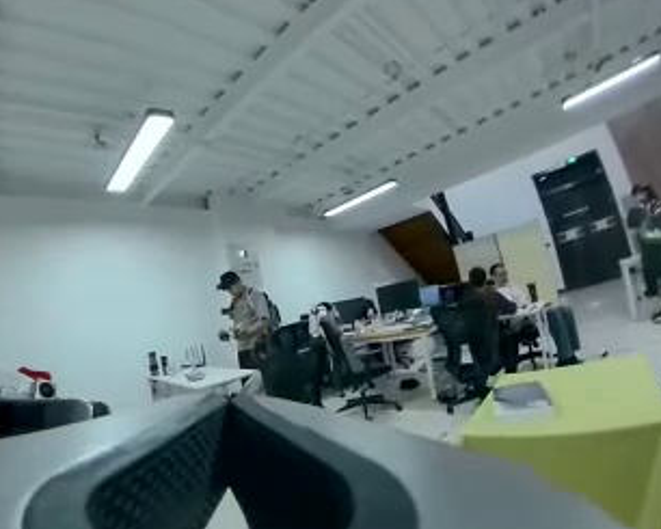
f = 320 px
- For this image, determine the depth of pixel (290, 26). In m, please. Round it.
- 1.78 metres
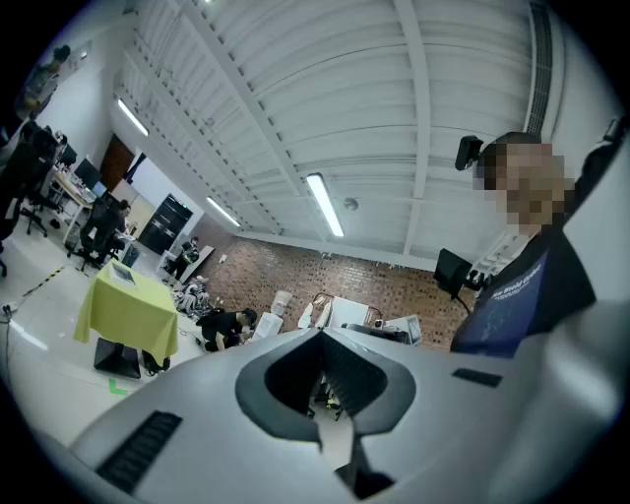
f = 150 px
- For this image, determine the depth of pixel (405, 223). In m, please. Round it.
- 2.22 metres
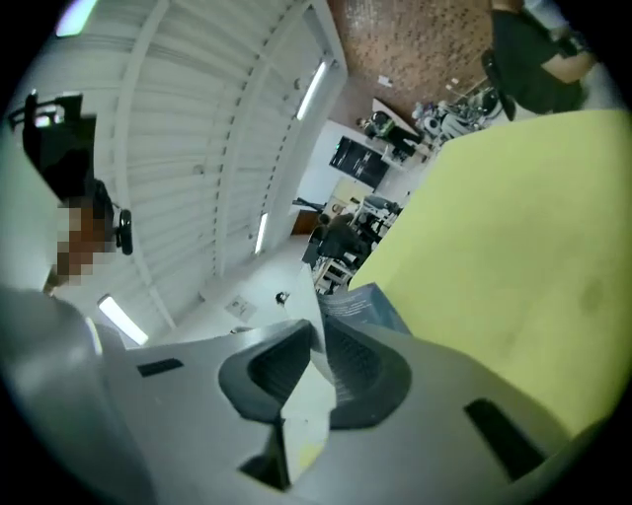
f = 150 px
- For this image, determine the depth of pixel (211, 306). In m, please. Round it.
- 2.80 metres
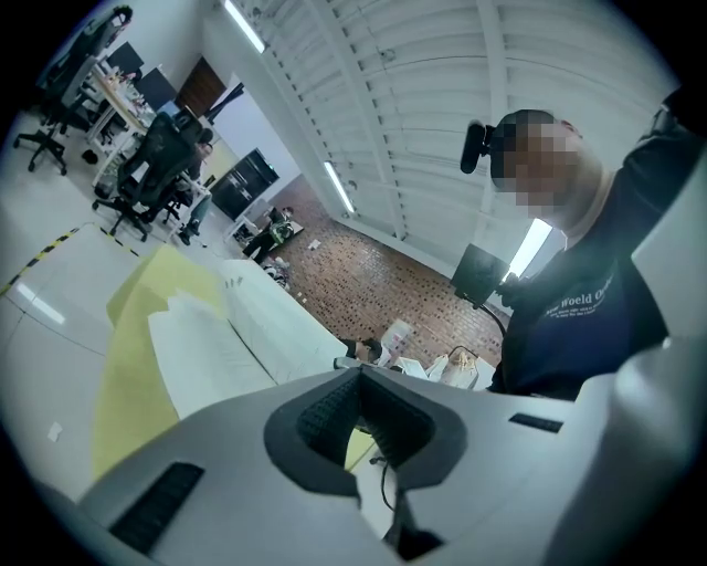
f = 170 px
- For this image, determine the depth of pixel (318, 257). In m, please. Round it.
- 4.10 metres
